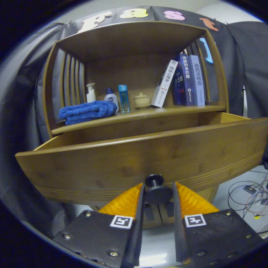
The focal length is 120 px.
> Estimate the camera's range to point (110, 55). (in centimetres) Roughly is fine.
52 cm
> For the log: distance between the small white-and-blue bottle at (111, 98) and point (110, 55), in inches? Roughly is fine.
12 in
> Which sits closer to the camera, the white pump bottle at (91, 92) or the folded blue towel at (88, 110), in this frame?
the folded blue towel
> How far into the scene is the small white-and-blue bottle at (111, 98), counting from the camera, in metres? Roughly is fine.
0.55 m
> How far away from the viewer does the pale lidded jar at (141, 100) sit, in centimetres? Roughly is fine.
52 cm
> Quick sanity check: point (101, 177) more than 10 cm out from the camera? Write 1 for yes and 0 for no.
1
